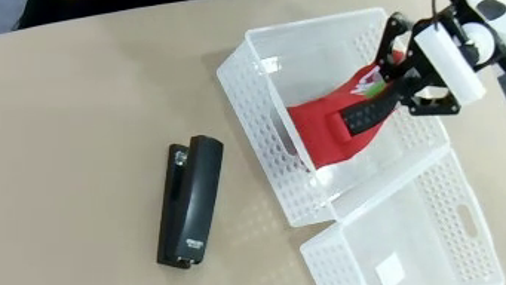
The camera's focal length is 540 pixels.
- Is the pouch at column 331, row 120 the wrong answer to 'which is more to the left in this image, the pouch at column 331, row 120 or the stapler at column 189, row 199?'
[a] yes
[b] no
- a
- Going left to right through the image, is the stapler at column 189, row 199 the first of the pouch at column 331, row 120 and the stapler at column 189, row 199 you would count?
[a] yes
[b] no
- a
